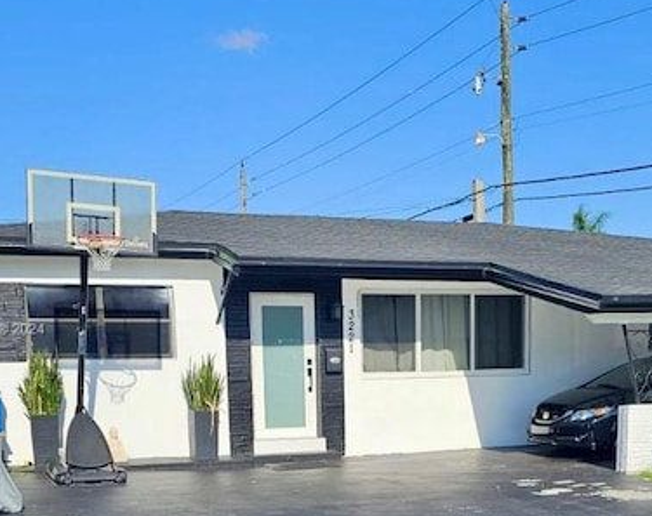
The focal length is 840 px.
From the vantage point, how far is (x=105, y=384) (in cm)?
1145

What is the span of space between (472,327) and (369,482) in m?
3.83

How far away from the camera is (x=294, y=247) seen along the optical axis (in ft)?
40.3

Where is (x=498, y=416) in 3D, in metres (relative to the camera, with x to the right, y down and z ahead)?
(2.72, 2.50, 12.92)

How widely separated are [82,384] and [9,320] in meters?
1.54

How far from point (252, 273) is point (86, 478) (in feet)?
11.6

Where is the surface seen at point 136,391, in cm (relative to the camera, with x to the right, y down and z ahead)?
(-258, 184, 1151)

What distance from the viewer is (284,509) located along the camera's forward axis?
8.36m

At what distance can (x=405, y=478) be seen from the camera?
10.2m

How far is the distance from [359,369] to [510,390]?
8.56 feet

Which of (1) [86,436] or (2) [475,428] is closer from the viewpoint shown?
(1) [86,436]

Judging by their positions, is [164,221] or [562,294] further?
[164,221]

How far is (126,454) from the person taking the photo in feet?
37.4

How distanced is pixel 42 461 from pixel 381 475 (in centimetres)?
433

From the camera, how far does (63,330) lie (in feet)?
37.4

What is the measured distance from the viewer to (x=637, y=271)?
12623mm

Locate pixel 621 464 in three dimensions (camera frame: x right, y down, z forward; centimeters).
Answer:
(383, 268, 1042)

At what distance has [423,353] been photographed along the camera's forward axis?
41.7 feet

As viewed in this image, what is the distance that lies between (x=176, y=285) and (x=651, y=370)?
699 centimetres

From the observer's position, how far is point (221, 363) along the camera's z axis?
11738mm

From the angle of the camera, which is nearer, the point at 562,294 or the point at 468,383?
the point at 562,294
